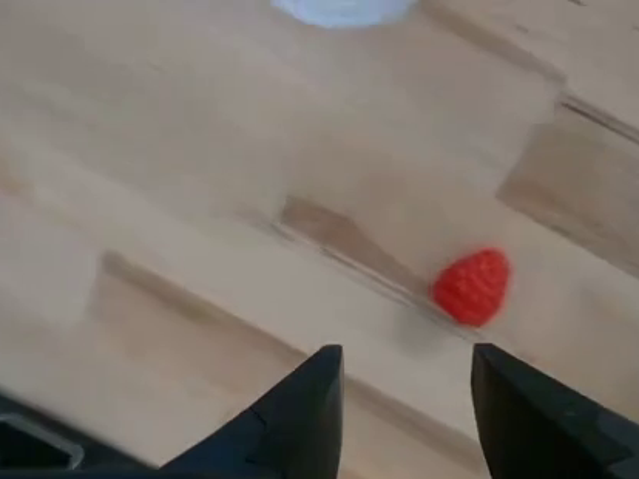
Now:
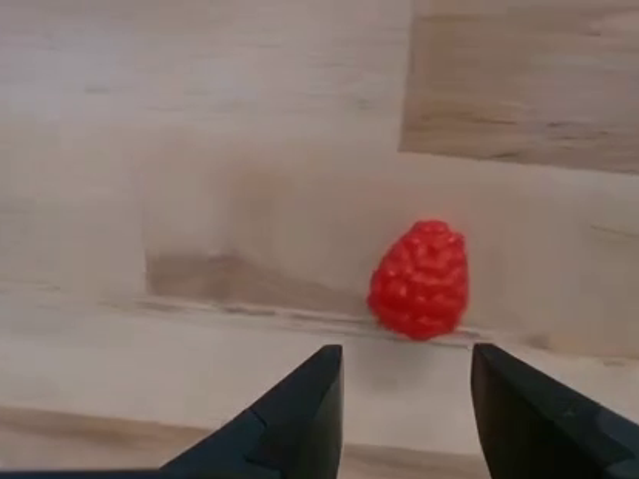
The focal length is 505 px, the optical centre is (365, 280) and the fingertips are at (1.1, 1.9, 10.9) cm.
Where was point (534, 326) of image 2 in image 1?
[529, 344]
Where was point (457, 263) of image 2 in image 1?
[502, 283]
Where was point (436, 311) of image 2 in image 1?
[479, 309]
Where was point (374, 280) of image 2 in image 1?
[444, 273]
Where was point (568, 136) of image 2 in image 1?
[601, 234]
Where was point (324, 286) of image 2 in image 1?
[397, 263]
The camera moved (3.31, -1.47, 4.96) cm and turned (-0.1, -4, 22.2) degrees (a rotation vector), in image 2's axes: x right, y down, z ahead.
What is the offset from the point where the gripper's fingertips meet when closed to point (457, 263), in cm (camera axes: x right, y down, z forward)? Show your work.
Match in image 1: (502, 283)
Lens distortion: small
Corrected for the turn = (502, 283) rotated by (0.1, 4, -22.2) degrees = (530, 222)
Parallax in x = 530 - 457 = 73 px
Pixels from centre = 530 - 365 = 165 px
Depth = (focal length × move right - pixels from centre × move ahead) / parallax = (505 × 3.31 - 165 × 4.96) / 73 = (1671.55 - 818.4) / 73 = 853.15 / 73 = 11.7 cm
Right of the camera = (x - centre x) × depth / focal length = (457 - 365) × 11.7 / 505 = 2.1 cm
Down from the camera = (y - centre y) × depth / focal length = (263 - 280) × 11.7 / 505 = -0.4 cm
Offset = (right, down, depth) - fingertips = (2.1, -0.4, 11.7) - (1.1, 1.9, 10.9) = (1.0, -2.3, 0.8) cm
Would closing now pinch that exact spot? no
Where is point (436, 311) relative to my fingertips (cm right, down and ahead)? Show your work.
Match in image 1: (479, 309)
Lens distortion: small
Corrected for the turn = (479, 309) rotated by (0.1, 4, -22.2) degrees = (518, 256)
Parallax in x = 518 - 436 = 82 px
Pixels from centre = 518 - 365 = 153 px
Depth = (focal length × move right - pixels from centre × move ahead) / parallax = (505 × 3.31 - 153 × 4.96) / 82 = (1671.55 - 758.88) / 82 = 912.67 / 82 = 11.1 cm
Right of the camera = (x - centre x) × depth / focal length = (436 - 365) × 11.1 / 505 = 1.6 cm
Down from the camera = (y - centre y) × depth / focal length = (311 - 280) × 11.1 / 505 = 0.7 cm
Offset = (right, down, depth) - fingertips = (1.6, 0.7, 11.1) - (1.1, 1.9, 10.9) = (0.5, -1.2, 0.2) cm
Would closing now pinch that exact spot? maybe
